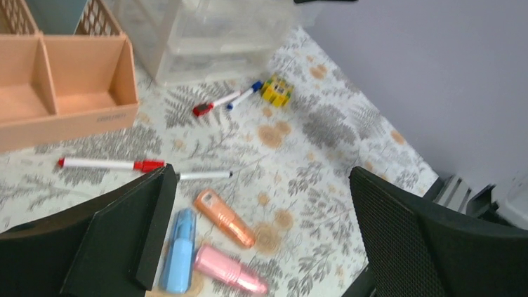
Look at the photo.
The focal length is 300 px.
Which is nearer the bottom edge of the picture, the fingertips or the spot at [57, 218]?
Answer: the spot at [57, 218]
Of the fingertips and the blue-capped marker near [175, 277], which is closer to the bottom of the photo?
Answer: the blue-capped marker near [175, 277]
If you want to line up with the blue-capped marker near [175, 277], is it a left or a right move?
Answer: left
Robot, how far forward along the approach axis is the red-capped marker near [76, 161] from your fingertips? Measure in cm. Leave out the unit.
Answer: 9.3
